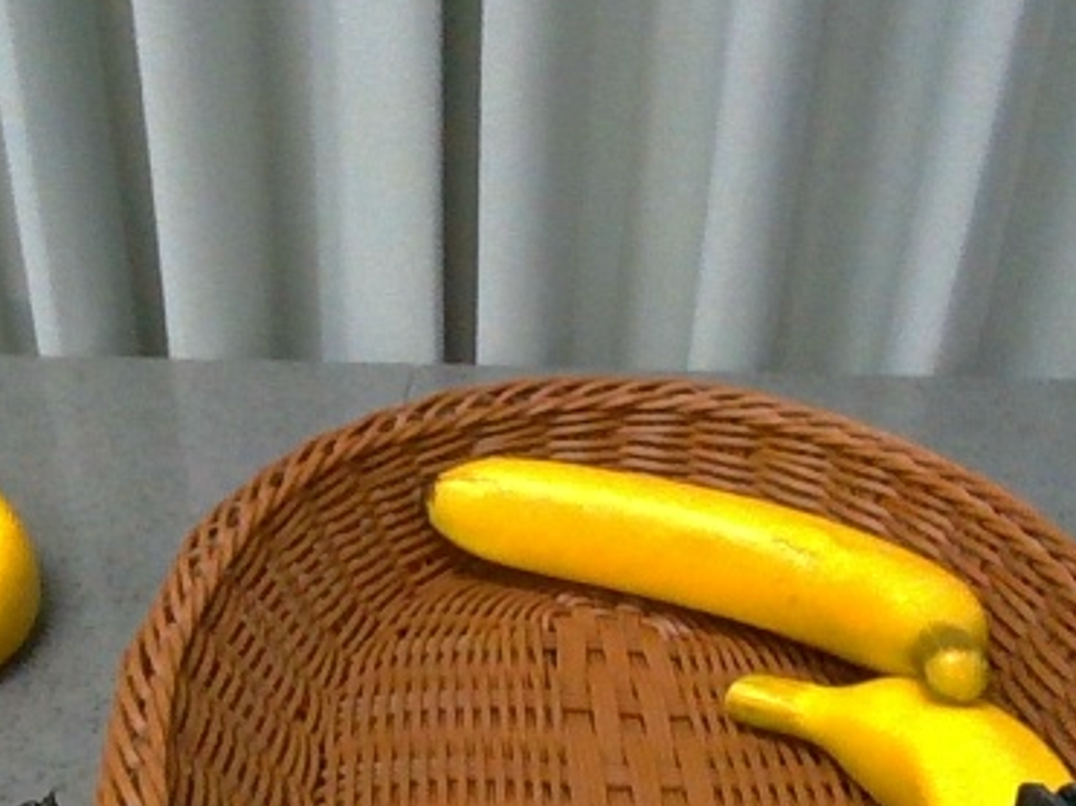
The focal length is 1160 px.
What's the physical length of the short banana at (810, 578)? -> About 17.8cm.
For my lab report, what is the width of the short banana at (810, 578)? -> About 3.7cm.
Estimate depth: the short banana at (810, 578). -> About 34.0cm.
